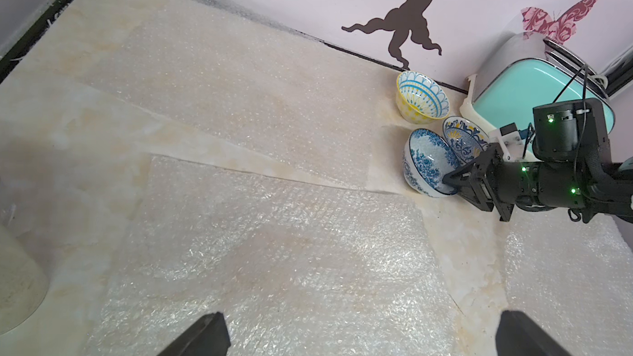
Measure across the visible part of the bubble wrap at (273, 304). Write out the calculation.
Actual span ≈ 39.2 cm
Endpoints: (107, 292), (454, 319)
Span in pixels = √((454 - 107)² + (319 - 292)²) = 348 px
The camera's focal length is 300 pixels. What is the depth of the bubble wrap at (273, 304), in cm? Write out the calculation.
Distance from the camera = focal length × actual span / span in pixels = 300 × 39.2 / 348 = 33.8 cm
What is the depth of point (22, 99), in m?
0.35
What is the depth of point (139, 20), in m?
0.48
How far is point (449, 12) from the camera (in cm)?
64.9
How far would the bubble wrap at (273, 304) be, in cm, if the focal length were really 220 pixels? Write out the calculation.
Distance from the camera = focal length × actual span / span in pixels = 220 × 39.2 / 348 = 24.8 cm
